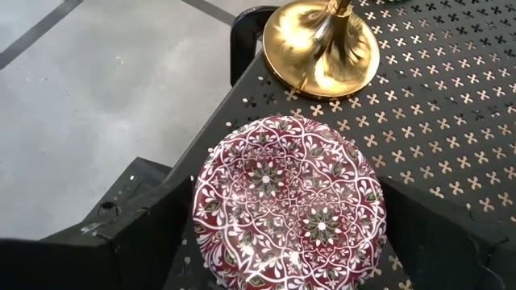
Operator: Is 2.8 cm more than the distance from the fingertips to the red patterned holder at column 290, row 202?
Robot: Yes
